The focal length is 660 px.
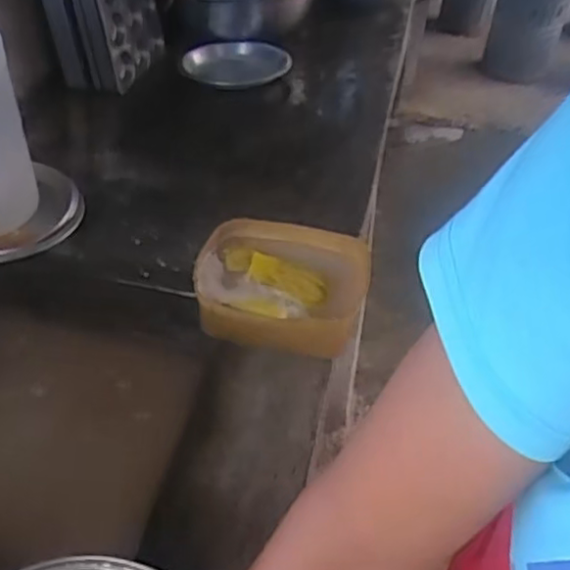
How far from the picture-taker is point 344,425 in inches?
62.26

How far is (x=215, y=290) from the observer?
76.6 centimetres

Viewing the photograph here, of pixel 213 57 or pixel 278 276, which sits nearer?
pixel 278 276

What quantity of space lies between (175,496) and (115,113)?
0.827 metres

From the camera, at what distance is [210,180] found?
1.038 m

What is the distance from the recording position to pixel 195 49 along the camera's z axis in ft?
4.593

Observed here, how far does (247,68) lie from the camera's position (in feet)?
4.798

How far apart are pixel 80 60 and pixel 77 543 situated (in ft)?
2.952

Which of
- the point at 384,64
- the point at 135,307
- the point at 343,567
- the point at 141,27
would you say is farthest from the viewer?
the point at 384,64

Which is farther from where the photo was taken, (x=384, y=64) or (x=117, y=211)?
(x=384, y=64)

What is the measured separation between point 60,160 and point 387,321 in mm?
1192

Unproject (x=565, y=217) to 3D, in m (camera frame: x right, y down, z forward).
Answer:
(0.084, -0.020, 0.203)

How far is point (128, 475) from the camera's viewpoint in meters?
0.776

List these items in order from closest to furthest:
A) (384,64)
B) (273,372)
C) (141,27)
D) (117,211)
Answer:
1. (273,372)
2. (117,211)
3. (141,27)
4. (384,64)

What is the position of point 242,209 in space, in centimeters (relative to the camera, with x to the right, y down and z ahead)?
(-6.7, -11.8, 101.6)

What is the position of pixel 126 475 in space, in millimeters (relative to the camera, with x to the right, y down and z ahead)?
(-187, 225, 776)

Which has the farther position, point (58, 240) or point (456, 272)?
point (58, 240)

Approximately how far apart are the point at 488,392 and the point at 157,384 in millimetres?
643

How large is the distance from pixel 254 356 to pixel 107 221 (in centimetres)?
33.9

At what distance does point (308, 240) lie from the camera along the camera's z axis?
853mm

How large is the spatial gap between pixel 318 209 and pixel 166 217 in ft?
0.779

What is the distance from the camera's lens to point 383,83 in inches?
55.97

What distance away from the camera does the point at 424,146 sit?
9.234 feet
